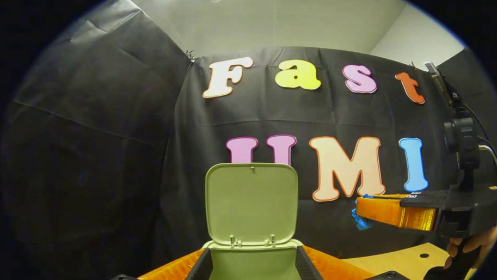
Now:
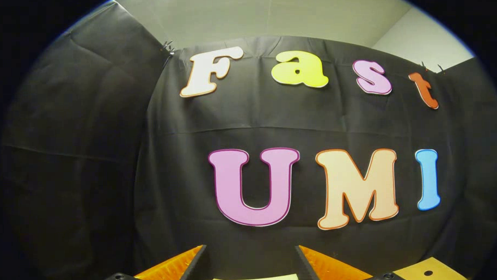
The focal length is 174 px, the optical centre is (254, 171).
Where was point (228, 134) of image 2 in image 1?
[241, 126]
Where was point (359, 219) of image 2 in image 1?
[348, 194]
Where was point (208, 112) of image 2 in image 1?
[225, 109]
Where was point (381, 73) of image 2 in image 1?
[368, 75]
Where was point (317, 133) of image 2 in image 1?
[312, 125]
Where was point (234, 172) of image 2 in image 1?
[246, 154]
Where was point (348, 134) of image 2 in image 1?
[337, 125]
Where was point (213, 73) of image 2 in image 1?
[229, 79]
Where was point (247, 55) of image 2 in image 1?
[256, 64]
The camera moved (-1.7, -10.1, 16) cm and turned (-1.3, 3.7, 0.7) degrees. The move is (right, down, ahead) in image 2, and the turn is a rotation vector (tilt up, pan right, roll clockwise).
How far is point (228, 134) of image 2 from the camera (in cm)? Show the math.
In image 1: (241, 126)
Lens distortion: too large to triangulate
Depth ~ 58.4 cm
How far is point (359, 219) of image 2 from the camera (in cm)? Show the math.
In image 1: (348, 194)
Lens distortion: too large to triangulate
Depth ~ 50.2 cm
